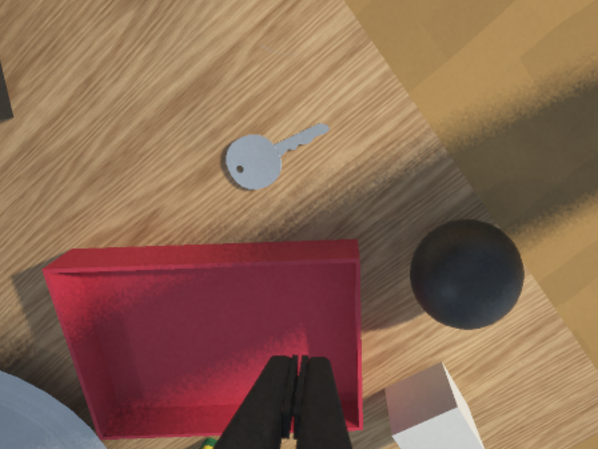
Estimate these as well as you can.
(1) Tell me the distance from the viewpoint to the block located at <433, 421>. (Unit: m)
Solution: 0.24 m.
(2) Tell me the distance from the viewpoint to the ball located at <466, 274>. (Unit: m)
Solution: 0.19 m.
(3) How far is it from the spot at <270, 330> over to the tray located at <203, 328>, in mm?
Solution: 40 mm.
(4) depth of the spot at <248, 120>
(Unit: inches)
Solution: 9 in.
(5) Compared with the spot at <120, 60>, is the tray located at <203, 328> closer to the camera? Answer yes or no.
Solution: No.
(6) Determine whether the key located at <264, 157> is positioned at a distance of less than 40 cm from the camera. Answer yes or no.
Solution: Yes.
